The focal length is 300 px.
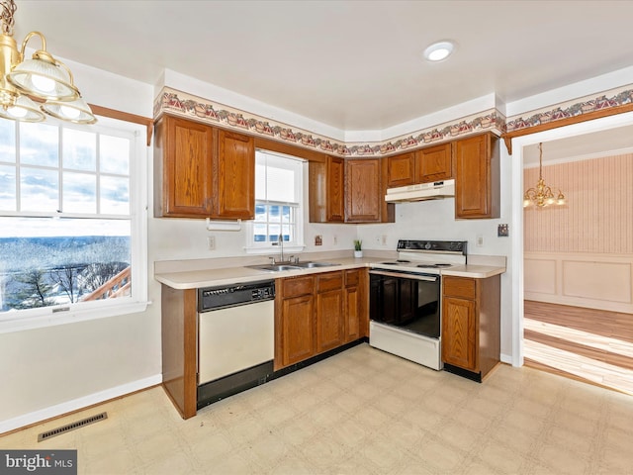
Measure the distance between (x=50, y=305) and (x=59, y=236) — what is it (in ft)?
1.69

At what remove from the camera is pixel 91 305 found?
2.41m

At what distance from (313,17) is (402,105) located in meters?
1.58

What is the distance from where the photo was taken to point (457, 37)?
2045 millimetres

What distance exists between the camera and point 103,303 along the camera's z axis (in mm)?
2467

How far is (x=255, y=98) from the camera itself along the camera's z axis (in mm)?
2965

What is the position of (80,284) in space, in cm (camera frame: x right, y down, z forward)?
(-186, 37, 239)

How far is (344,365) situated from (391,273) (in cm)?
106

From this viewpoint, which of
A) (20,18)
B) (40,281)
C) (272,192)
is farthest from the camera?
(272,192)

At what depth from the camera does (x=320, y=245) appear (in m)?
3.99

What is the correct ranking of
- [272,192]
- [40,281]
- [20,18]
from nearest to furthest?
[20,18]
[40,281]
[272,192]

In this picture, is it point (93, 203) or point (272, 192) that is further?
point (272, 192)

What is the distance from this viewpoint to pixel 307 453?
6.15 ft

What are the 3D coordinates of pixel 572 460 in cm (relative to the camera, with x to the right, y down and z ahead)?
(151, 132, 180)

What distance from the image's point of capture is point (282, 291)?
2.75 m

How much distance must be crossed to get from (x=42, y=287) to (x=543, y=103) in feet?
14.8

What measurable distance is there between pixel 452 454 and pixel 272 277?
69.3 inches

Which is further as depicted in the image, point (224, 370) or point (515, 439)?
point (224, 370)

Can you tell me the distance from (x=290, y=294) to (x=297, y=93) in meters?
1.88

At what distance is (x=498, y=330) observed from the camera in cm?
311

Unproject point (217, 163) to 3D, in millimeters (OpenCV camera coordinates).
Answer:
(-881, -653, 2697)

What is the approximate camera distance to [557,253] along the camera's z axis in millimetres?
5520

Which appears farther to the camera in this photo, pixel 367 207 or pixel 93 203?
pixel 367 207
